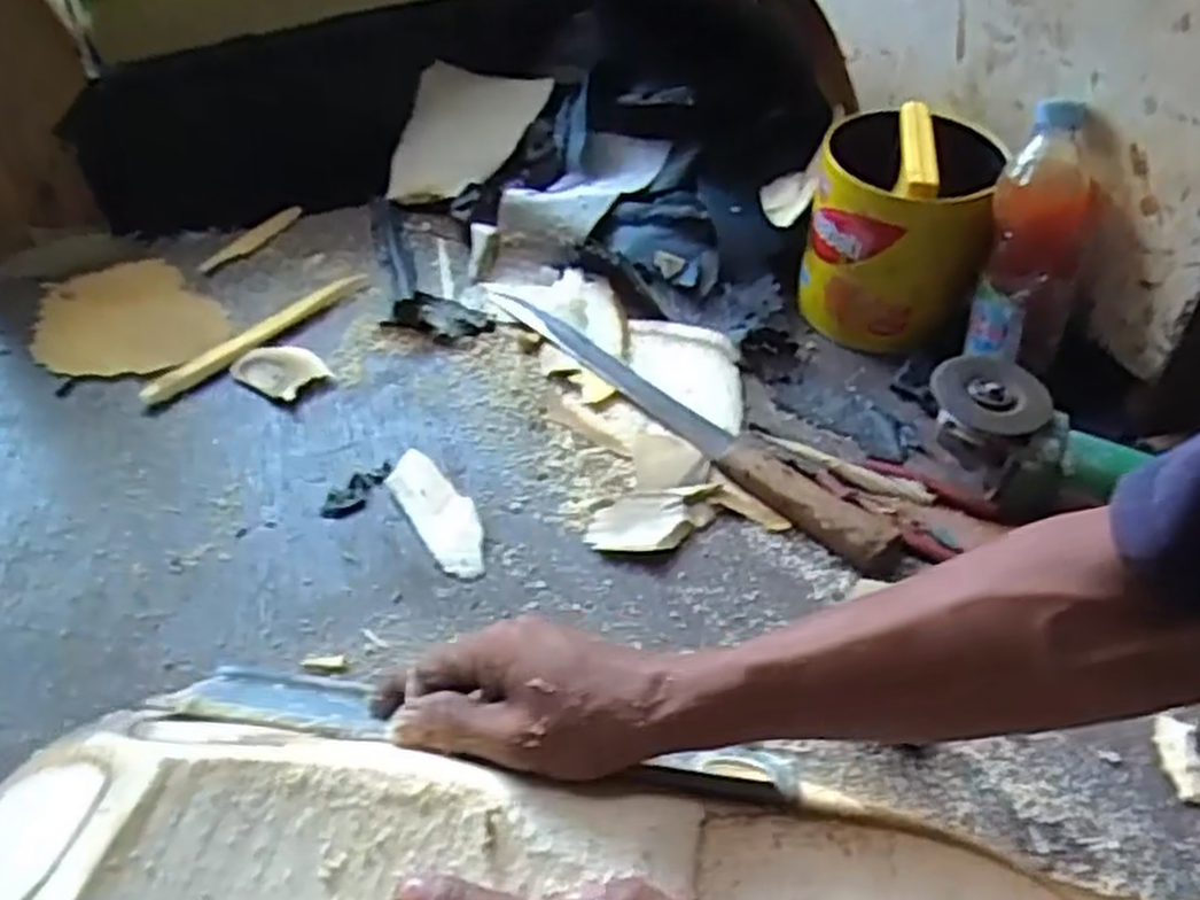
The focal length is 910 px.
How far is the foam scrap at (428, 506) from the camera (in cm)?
68.8
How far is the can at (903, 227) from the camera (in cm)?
81.5
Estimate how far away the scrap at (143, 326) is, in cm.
85.9
